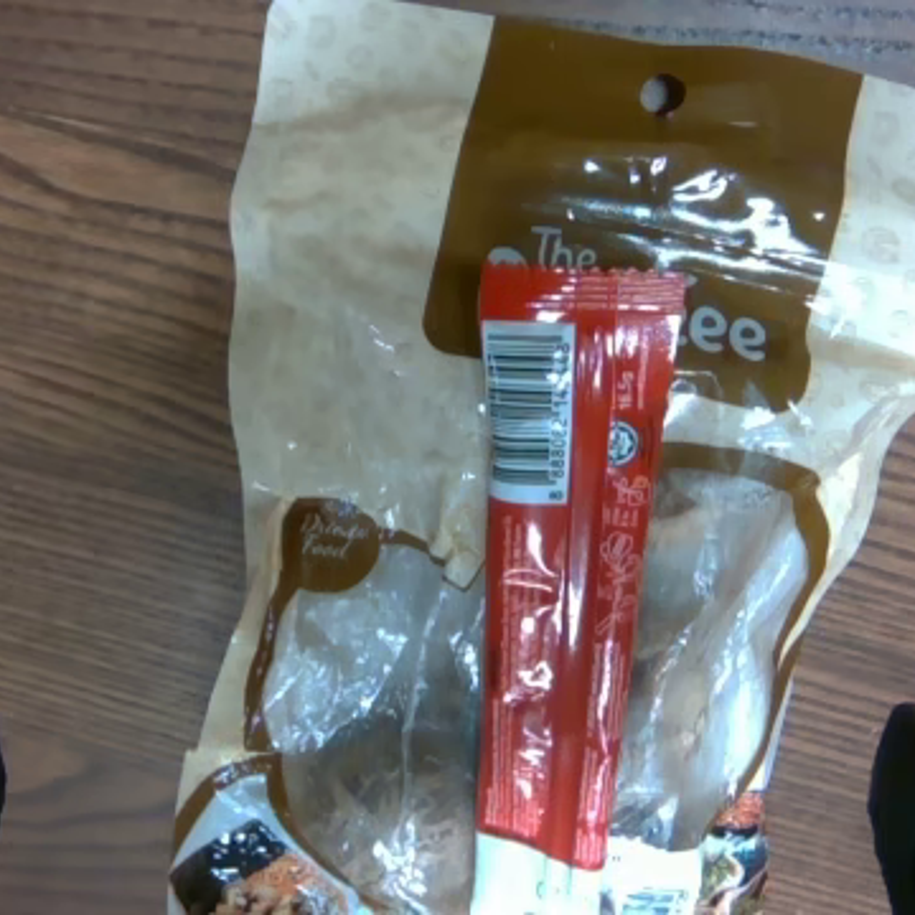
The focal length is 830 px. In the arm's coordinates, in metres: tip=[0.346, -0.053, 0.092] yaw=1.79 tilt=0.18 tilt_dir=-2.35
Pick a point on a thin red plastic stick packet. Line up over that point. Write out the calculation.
Thin red plastic stick packet: pixel (580, 326)
Where the gripper would land: (453, 523)
Offset right in the image ~ 0.021 m
Offset up in the image ~ 0.041 m
Image right, in the arm's axes = (cos(yaw), sin(yaw)) = (cos(1.79), sin(1.79)) = (-0.217, 0.976)
Image up, in the arm's axes = (-sin(yaw), cos(yaw)) = (-0.976, -0.217)
Move = offset right * image right + offset up * image up = 0.021 * (-0.217, 0.976) + 0.041 * (-0.976, -0.217) = (-0.045, 0.012) m
Target = tip + move = (0.346, -0.053) + (-0.045, 0.012) = (0.301, -0.041) m
Distance to move = sqrt((-0.045)**2 + 0.012**2) = 0.047 m
Already lined up (within 0.02 m)? 0.047 >= 0.02, so no
